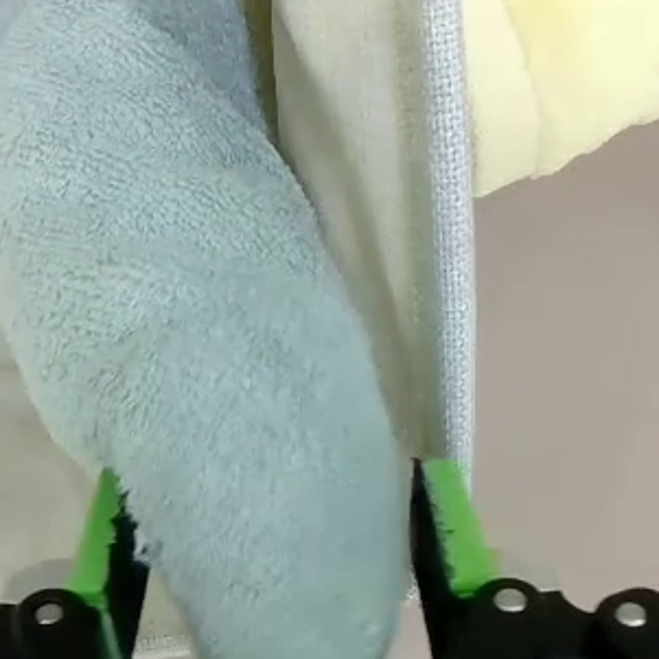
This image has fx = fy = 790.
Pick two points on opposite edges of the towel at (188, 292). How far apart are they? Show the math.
Physical span ≈ 6.4 cm
Edges: (13, 354), (323, 245)
Apparent span = √((323 - 13)² + (354 - 245)²) = 329 px
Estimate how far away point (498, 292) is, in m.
0.312
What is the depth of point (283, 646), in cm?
10.7
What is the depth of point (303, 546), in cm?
11.3
